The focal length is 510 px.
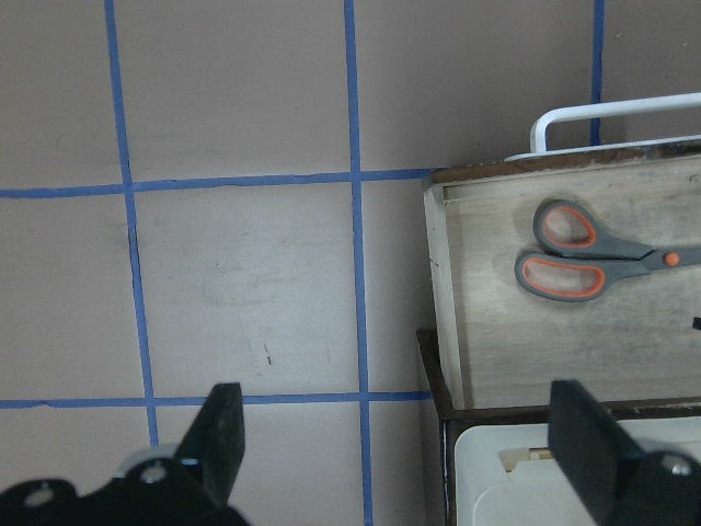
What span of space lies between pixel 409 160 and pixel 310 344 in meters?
0.218

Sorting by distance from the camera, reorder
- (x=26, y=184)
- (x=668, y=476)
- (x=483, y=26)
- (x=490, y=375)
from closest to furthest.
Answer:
(x=668, y=476) < (x=490, y=375) < (x=483, y=26) < (x=26, y=184)

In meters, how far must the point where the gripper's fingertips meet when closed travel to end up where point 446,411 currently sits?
0.199

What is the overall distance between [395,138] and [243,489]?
41.7cm

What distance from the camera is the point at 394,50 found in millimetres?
501

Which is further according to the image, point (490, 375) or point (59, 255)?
point (59, 255)

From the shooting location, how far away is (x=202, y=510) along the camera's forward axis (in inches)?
3.20

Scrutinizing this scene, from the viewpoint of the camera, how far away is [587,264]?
1.292ft

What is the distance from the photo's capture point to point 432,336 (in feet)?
1.720

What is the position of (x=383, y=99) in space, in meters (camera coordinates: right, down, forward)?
(0.024, -0.161, 0.508)

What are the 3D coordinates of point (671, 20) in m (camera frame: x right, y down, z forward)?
(0.300, -0.231, 0.488)

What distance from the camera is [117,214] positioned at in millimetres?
535

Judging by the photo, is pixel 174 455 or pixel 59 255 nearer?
pixel 174 455

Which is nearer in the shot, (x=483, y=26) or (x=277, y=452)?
(x=483, y=26)

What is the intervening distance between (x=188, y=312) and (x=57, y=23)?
318mm

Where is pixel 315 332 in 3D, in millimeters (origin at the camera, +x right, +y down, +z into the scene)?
(-46, 76, 545)

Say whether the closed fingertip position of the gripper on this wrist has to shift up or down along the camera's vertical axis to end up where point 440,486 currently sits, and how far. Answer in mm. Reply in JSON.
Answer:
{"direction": "down", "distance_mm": 120}

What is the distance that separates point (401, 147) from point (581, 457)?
424 mm

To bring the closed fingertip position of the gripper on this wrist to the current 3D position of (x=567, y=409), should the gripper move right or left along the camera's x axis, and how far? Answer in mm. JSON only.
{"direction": "right", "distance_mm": 41}

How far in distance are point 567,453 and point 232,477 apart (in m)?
0.086

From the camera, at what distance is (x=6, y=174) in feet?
1.749

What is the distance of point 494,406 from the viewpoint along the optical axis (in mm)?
415

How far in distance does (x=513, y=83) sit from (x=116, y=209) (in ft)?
1.386

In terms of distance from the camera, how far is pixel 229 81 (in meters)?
0.511

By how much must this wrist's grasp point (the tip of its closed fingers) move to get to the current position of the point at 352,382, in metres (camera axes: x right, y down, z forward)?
(-0.019, 0.092, 0.392)

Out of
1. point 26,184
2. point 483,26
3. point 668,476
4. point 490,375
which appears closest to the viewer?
point 668,476

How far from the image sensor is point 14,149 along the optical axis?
0.529 metres
